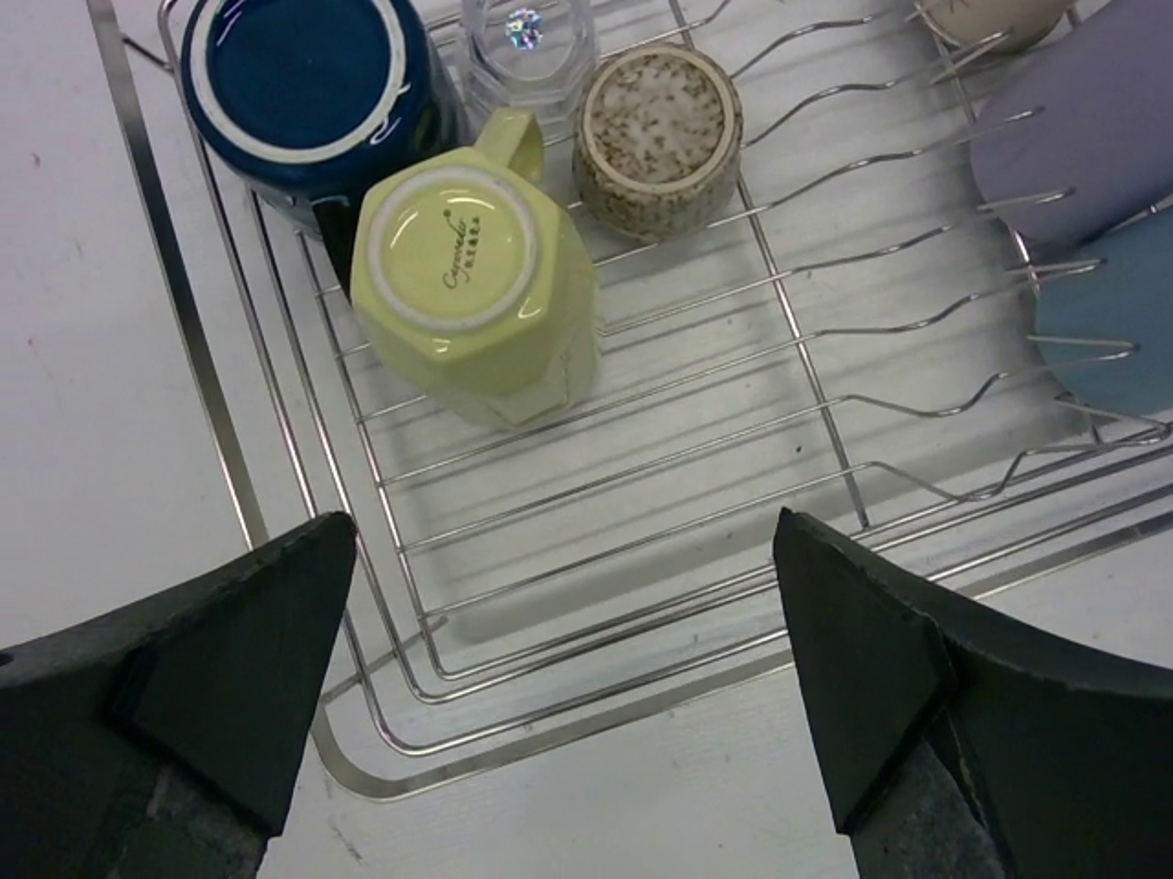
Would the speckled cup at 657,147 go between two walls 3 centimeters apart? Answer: no
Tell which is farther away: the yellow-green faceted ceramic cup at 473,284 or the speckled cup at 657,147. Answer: speckled cup
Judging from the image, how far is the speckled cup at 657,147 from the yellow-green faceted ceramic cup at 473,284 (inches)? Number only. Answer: 5
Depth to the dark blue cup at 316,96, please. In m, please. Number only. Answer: 0.23
